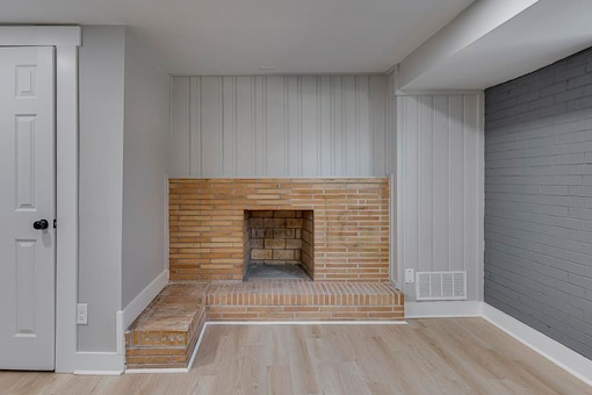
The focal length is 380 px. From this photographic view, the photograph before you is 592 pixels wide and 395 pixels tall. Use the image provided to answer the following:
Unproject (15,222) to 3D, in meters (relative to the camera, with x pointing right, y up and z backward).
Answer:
(-1.86, -0.17, -2.39)

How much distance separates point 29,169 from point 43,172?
10 centimetres

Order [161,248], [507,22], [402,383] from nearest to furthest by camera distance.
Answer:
[507,22]
[402,383]
[161,248]

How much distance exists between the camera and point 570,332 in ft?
8.86

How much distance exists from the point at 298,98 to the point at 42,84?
89.4 inches

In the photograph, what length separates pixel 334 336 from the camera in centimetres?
316

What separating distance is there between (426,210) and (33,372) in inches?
134

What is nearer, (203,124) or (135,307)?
(135,307)

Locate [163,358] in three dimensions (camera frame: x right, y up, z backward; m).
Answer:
(-0.91, -1.09, -2.51)

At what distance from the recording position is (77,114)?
2412mm

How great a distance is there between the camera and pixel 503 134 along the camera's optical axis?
11.1ft

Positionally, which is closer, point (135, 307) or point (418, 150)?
point (135, 307)

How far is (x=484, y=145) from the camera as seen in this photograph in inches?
145

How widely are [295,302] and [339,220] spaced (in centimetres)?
96

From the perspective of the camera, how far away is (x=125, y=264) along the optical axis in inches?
101

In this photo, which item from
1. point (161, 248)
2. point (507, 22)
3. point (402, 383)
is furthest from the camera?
point (161, 248)

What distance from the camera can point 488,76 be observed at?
3.13 metres

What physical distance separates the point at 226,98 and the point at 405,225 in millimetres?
2170

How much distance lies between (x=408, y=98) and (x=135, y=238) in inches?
107

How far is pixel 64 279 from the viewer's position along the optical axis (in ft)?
7.92

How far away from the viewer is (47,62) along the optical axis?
2386 mm

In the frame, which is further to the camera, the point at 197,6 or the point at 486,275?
the point at 486,275

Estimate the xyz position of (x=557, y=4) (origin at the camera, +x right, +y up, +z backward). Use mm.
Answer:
(1211, 900, -1839)
